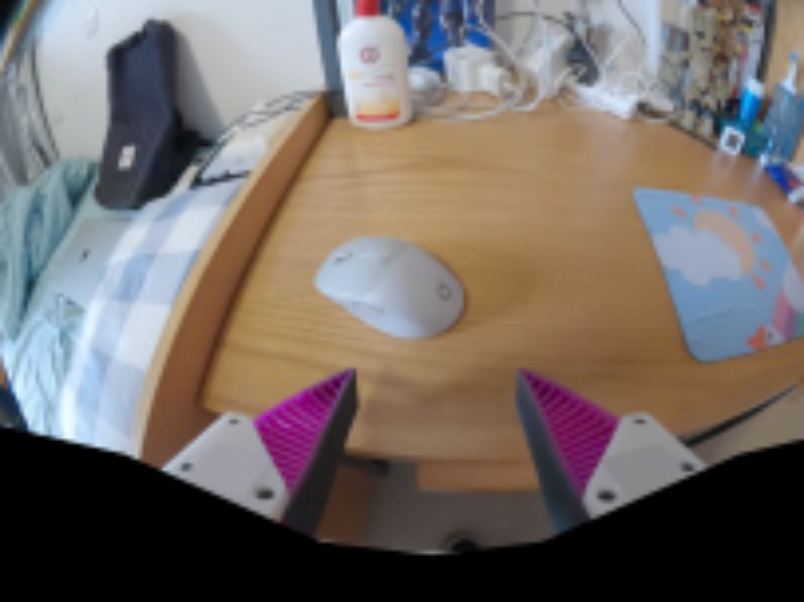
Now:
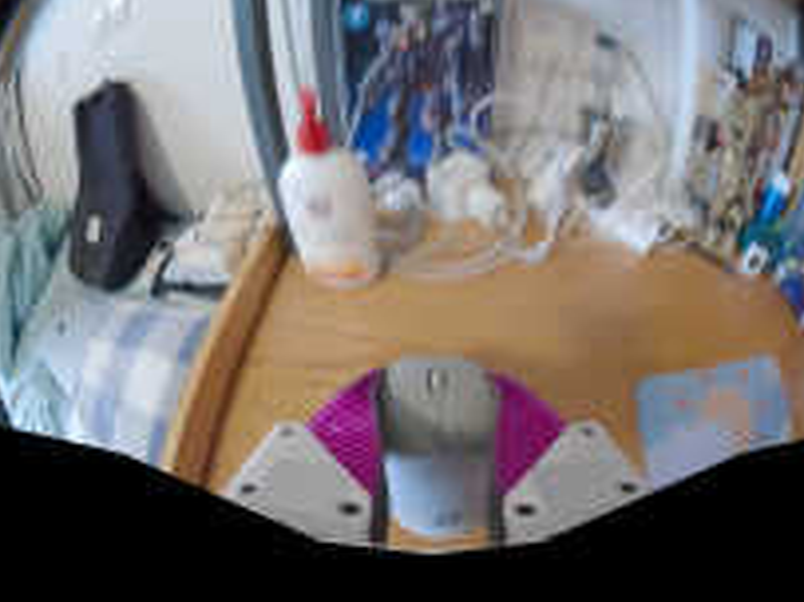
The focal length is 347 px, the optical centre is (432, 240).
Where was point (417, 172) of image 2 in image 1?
[436, 64]
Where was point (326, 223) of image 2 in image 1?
[374, 67]
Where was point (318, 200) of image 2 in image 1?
[370, 48]
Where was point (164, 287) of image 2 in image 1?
[203, 185]
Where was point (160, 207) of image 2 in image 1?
[195, 133]
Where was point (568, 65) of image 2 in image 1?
out of view
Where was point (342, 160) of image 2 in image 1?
[389, 21]
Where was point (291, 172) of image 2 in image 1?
[348, 32]
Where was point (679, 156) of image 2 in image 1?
[653, 56]
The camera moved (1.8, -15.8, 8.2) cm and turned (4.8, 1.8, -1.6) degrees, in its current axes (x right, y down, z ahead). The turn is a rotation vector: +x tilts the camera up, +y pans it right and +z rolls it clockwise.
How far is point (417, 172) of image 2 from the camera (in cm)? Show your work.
Same point in image 1: (436, 64)
Lens distortion: too large to triangulate
Estimated depth ≈ 47.1 cm
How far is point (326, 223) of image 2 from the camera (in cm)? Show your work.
Same point in image 1: (374, 67)
Lens distortion: too large to triangulate
Estimated depth ≈ 29.5 cm
